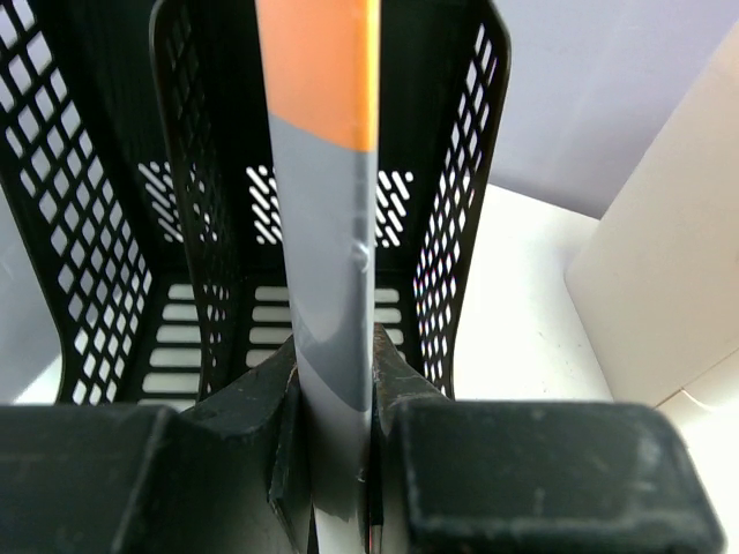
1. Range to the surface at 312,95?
0.066 meters
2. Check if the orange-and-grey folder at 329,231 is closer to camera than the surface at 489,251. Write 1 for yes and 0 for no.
1
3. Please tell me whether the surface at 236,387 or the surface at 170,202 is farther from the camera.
The surface at 170,202
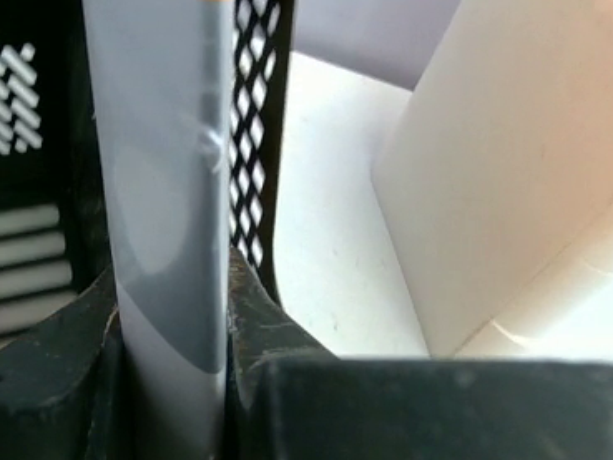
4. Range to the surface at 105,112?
0.073 meters
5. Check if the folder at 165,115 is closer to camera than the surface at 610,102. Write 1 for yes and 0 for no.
1
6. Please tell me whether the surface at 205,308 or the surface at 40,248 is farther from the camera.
The surface at 40,248
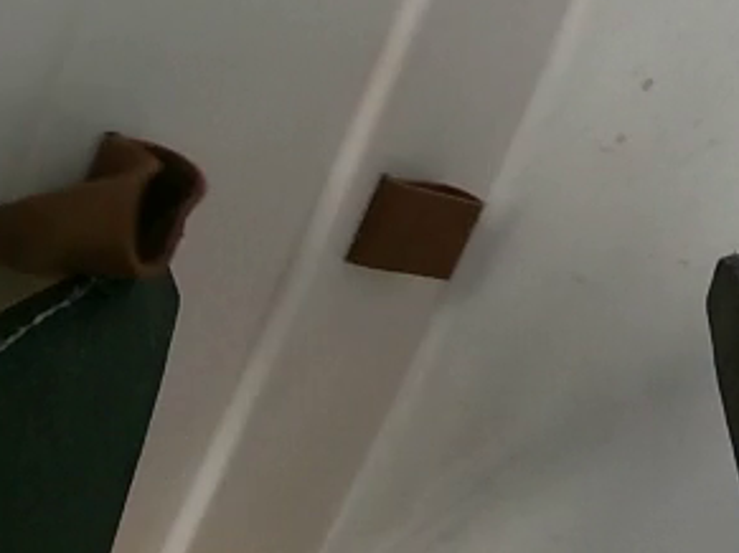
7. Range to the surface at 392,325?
0.243 meters
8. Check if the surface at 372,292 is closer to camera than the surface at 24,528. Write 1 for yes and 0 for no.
0
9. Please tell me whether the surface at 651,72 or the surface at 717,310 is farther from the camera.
The surface at 651,72
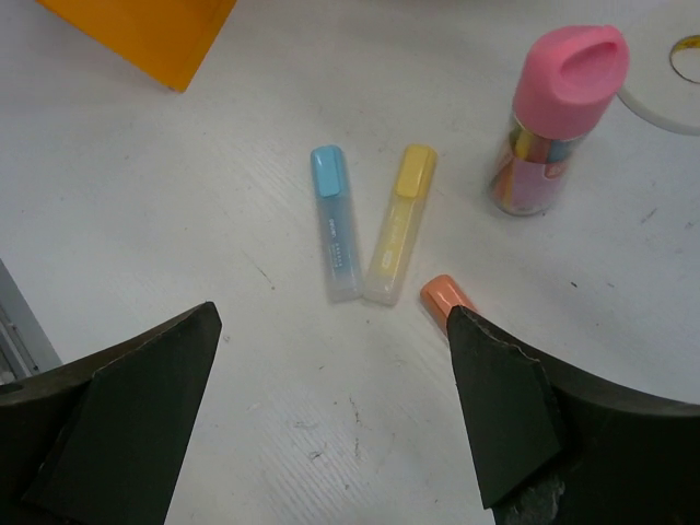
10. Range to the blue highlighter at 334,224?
0.299 meters
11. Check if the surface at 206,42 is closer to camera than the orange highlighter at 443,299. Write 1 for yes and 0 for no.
0
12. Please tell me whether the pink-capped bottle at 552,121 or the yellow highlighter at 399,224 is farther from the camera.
The yellow highlighter
